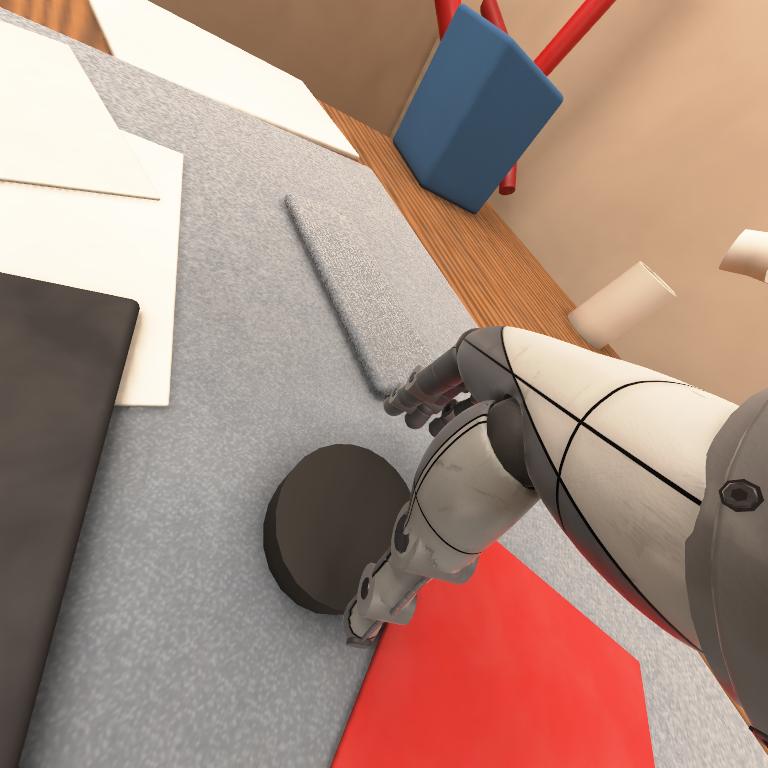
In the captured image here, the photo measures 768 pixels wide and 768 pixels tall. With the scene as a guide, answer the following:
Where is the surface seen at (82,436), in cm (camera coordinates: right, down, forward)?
(-14.0, 2.4, 15.0)

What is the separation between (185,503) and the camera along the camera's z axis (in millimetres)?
169

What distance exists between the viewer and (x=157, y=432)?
0.181 meters

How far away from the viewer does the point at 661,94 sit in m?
0.960

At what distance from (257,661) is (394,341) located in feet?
0.822

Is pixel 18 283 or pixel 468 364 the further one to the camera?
pixel 18 283

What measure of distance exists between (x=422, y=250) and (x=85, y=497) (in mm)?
502

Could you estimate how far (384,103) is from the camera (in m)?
1.680

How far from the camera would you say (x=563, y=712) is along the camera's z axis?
206 mm

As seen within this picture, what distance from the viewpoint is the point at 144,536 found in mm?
153

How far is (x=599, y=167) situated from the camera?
3.585 feet

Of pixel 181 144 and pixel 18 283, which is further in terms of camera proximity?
pixel 181 144

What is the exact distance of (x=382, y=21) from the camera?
1405 mm

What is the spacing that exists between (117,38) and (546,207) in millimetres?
1282

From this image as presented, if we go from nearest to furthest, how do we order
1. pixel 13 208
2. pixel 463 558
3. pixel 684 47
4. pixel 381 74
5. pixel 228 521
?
pixel 463 558
pixel 228 521
pixel 13 208
pixel 684 47
pixel 381 74

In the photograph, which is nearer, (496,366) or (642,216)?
(496,366)

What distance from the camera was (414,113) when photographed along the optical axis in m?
0.830

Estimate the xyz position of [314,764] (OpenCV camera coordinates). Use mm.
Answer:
(-30, 166, 140)

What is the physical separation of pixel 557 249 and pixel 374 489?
1.339 metres

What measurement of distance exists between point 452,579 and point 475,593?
14.8 centimetres

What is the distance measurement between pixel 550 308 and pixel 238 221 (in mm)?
740

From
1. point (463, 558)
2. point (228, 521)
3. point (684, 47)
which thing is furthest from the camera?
point (684, 47)

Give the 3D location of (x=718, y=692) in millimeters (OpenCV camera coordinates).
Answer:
(308, 284, 296)
